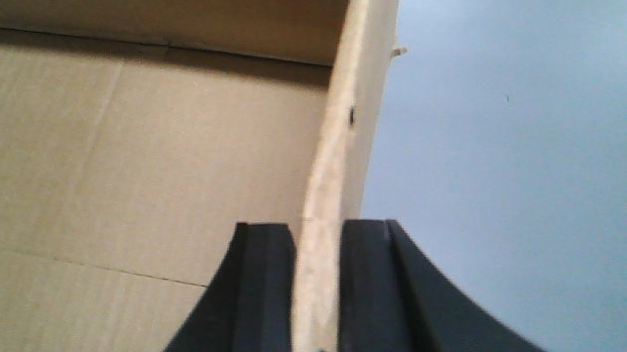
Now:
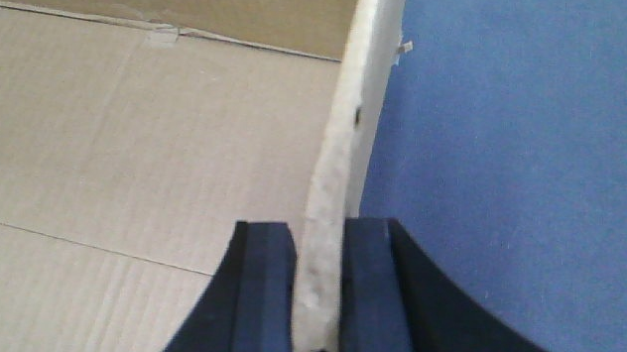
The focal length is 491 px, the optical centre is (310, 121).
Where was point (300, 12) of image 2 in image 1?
[292, 18]
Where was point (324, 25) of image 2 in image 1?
[317, 30]
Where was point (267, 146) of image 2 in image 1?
[265, 154]
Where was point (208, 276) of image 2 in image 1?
hidden
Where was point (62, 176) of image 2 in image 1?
[58, 195]
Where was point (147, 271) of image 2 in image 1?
[152, 287]
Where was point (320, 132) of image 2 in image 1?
[318, 136]
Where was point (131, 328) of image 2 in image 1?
[140, 347]
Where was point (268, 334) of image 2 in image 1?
on the gripper
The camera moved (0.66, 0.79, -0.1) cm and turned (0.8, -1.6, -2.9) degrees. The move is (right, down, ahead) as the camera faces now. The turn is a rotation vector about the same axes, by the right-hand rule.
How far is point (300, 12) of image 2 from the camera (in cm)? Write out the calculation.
Same point in image 1: (292, 18)
Lens distortion: small
Without the rotation = (292, 18) rotated by (-0.8, 1.6, 2.9) degrees = (311, 25)
Shift in y = 25 - 12 = 13 px
Pixels from centre = 25 - 121 = -96 px
Depth = (focal length * move down - pixels from centre * move ahead) / shift = (491 * 0.79 - (-96) * (-0.1)) / 13 = (387.89 - 9.6) / 13 = 378.29 / 13 = 29.1 cm
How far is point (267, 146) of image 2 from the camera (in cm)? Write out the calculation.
Same point in image 1: (265, 154)
Lens distortion: small
Without the rotation = (265, 154) rotated by (-0.8, 1.6, 2.9) degrees = (277, 159)
Shift in y = 159 - 146 = 13 px
Pixels from centre = 159 - 121 = 38 px
Depth = (focal length * move down - pixels from centre * move ahead) / shift = (491 * 0.79 - 38 * (-0.1)) / 13 = (387.89 - (-3.8)) / 13 = 391.69 / 13 = 30.1 cm
